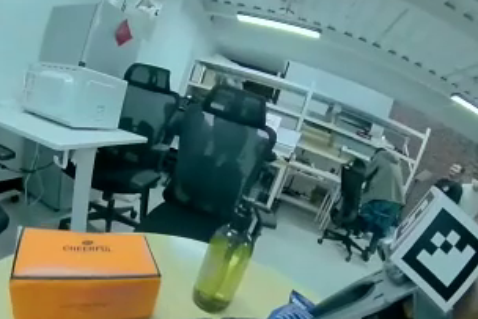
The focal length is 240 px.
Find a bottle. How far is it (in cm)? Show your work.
Pixel: (228, 252)
Opposite edges: (206, 251), (246, 266)
Span in the image = √((246 - 206)² + (266 - 251)²) = 43 px
Real span ≈ 6.6 cm
Distance from the camera = focal length × real span / span in the image = 240 × 6.6 / 43 = 36.8 cm
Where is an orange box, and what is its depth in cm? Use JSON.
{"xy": [68, 277], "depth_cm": 22.8}
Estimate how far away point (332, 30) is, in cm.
439.1
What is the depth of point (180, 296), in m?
0.383
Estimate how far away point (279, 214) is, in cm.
463.0
